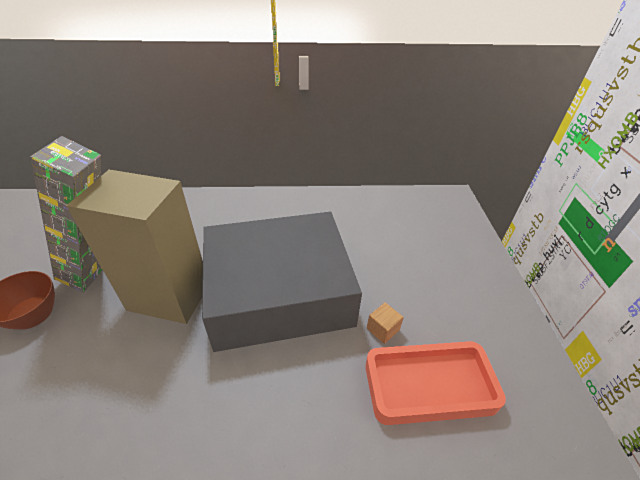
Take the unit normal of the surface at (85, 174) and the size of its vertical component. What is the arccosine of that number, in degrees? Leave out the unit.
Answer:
69
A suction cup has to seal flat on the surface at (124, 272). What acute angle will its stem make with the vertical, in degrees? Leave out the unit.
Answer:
90
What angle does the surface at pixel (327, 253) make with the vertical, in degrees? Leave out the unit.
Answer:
90
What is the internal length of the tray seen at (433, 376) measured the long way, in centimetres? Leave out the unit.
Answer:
13
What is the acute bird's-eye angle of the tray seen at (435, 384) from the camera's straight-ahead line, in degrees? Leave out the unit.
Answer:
83
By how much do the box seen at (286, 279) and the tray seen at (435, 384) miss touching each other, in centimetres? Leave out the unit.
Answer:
5
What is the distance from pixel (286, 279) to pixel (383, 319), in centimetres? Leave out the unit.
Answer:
13
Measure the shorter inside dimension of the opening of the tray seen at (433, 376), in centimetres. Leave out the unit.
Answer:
6
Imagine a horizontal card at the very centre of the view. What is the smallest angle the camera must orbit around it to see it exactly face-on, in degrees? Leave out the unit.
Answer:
46
